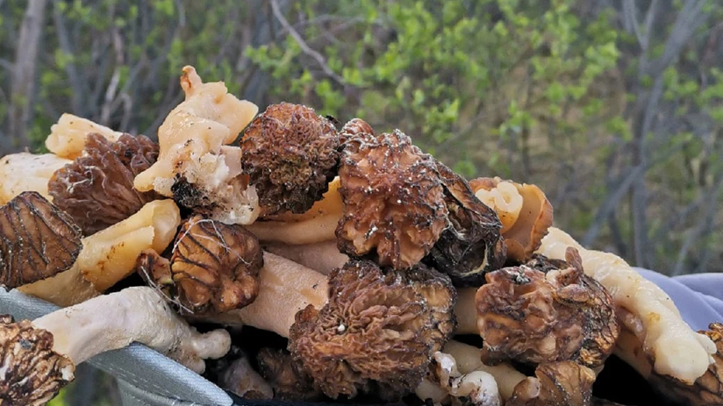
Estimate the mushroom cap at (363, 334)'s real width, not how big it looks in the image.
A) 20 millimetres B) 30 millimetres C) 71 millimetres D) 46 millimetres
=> D)
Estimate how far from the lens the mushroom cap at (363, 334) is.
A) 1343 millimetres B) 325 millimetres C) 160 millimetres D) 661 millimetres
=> B)
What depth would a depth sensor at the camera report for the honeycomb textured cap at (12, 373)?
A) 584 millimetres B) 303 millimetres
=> B)
